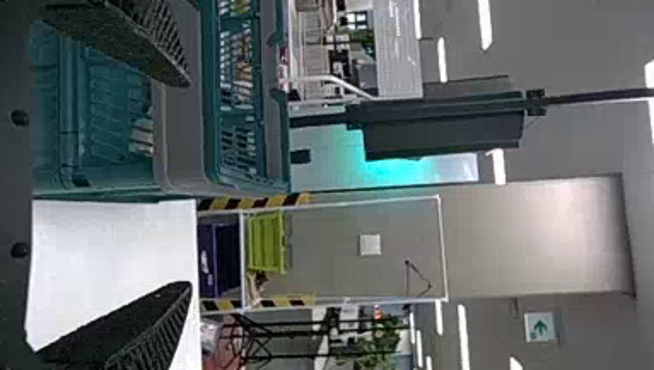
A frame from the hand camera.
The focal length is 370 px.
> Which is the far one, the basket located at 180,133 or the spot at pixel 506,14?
My answer is the spot at pixel 506,14.
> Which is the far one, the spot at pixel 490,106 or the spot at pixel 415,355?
My answer is the spot at pixel 415,355.
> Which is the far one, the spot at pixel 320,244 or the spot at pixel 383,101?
My answer is the spot at pixel 320,244.
